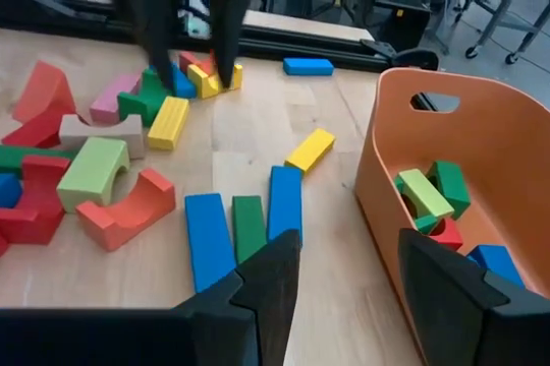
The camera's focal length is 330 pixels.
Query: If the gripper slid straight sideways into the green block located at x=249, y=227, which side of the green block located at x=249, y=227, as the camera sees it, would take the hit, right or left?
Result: Right.
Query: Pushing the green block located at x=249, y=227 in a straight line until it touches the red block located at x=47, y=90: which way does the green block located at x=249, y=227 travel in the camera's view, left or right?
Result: Left.
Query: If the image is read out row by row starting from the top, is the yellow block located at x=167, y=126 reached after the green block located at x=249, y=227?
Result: No.
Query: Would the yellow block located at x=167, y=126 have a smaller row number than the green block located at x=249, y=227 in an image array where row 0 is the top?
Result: Yes.
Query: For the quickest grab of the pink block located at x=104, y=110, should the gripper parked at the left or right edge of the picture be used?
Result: Left.
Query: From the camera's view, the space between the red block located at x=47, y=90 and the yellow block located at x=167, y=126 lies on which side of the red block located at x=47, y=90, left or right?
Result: Right.
